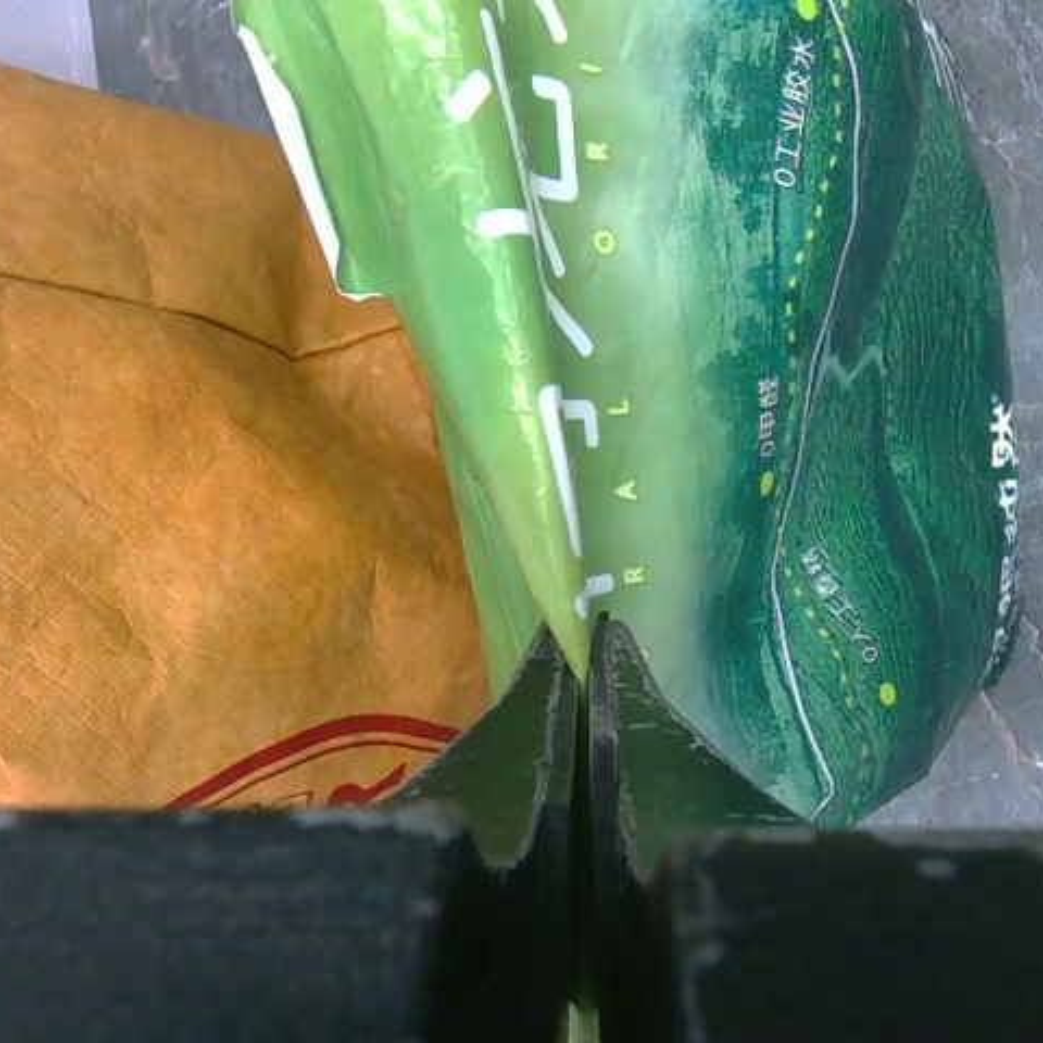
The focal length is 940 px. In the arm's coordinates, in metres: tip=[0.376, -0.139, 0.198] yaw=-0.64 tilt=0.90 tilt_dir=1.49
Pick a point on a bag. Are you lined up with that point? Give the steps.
Bag: at (51, 422)
Going straight down, the gripper lands at: (658, 612)
Error right in the picture ≈ -0.140 m
Error up in the picture ≈ 0.031 m
Picture right, in the arm's axes = (cos(yaw), sin(yaw)) = (cos(-0.64), sin(-0.64)) = (0.802, -0.597)
Picture up, in the arm's axes = (-sin(yaw), cos(yaw)) = (0.597, 0.802)
Move = error right * picture right + error up * picture up = -0.140 * (0.802, -0.597) + 0.031 * (0.597, 0.802) = (-0.094, 0.108) m
Target = tip + move = (0.376, -0.139) + (-0.094, 0.108) = (0.282, -0.031) m
Distance to move = sqrt((-0.094)^2 + 0.108^2) = 0.143 m
Lined up (within 0.02 m)? 0.143 >= 0.02, so no
